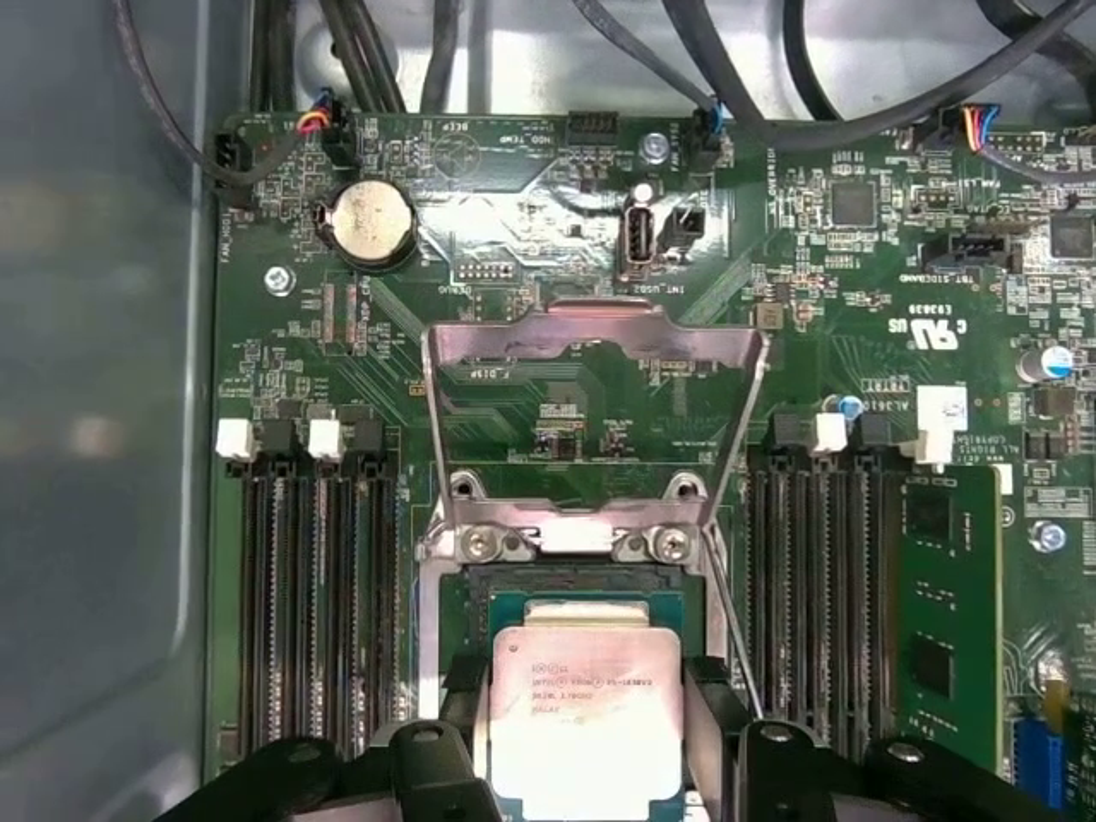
If someone named the wrong side of the green memory module for the coin battery near (372,225) from the camera's view, which side would the error say: left or right?
Answer: Right
For the slowest grab of the green memory module, should the gripper parked at the right or left edge of the picture be used?
Answer: Left
Relative to the coin battery near (372,225), is the camera's pointing error a leftward one?
Answer: No
